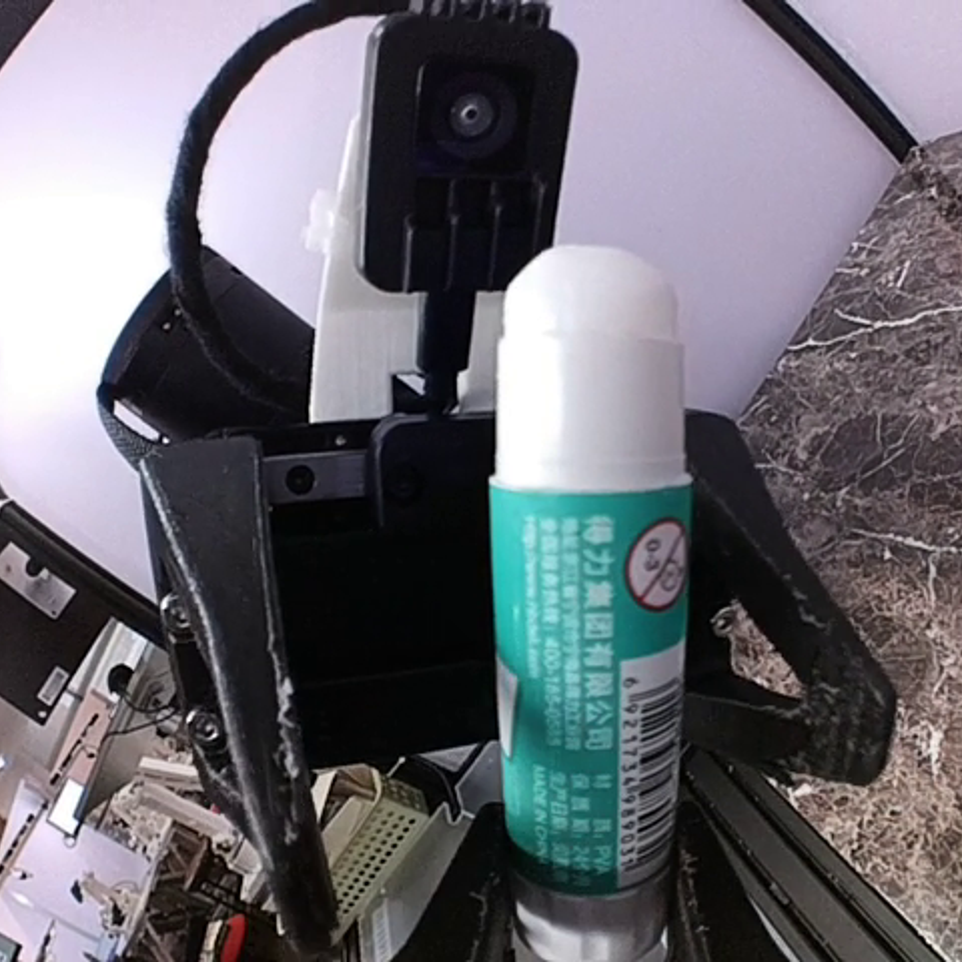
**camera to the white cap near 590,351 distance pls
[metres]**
0.067 m

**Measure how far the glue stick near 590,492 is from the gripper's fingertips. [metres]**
0.058 m

